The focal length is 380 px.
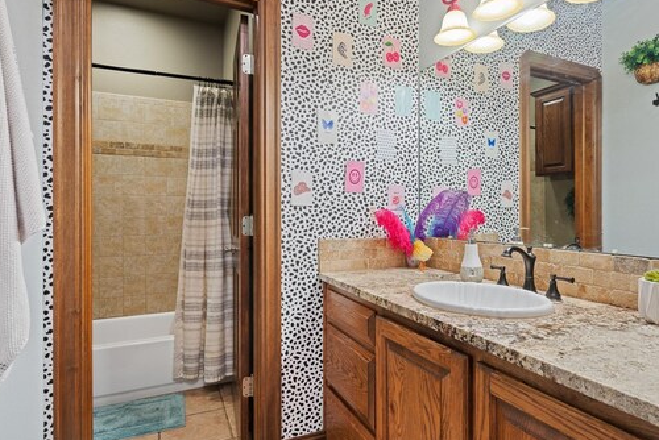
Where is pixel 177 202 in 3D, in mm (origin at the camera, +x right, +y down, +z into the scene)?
(-1211, -150, 3125)

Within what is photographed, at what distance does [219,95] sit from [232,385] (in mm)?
1949

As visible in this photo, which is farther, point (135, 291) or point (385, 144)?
point (135, 291)

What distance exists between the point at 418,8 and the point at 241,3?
0.97 m

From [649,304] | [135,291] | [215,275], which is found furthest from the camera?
[135,291]

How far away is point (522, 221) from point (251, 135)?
129cm

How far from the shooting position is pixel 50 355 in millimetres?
1450

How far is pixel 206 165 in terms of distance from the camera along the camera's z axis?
252cm

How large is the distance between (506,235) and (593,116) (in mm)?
585

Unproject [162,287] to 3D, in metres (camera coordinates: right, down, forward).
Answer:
(-1.28, 0.52, 3.05)

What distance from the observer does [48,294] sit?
144cm

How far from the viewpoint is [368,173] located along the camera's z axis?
1931 millimetres

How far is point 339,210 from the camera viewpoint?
6.13 feet

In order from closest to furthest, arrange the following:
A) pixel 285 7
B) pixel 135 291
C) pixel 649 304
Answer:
1. pixel 649 304
2. pixel 285 7
3. pixel 135 291

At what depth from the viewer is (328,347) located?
1.78 meters

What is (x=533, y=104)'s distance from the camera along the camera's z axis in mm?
1468

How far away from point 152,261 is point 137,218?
35cm

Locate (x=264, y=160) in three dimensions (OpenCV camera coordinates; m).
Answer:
(-0.28, -0.27, 1.69)

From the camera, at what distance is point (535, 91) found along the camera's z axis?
1.45 m

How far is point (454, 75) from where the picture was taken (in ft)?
6.03

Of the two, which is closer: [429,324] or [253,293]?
[429,324]

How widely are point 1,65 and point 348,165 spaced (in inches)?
50.6

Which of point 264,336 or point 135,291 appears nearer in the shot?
point 264,336
